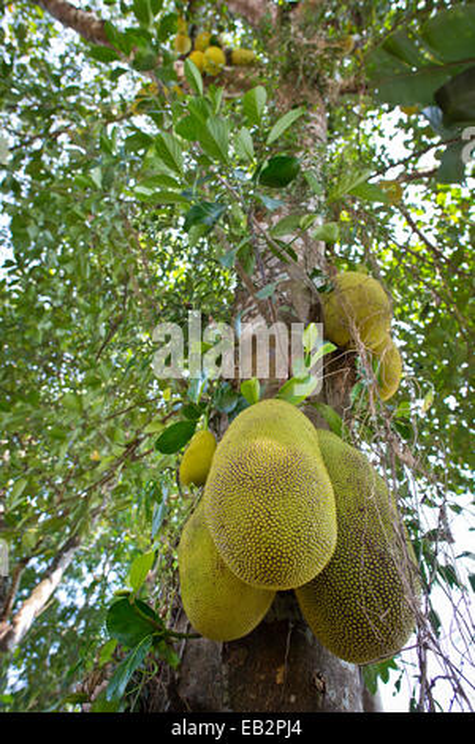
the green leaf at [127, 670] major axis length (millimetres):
135
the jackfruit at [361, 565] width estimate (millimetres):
207
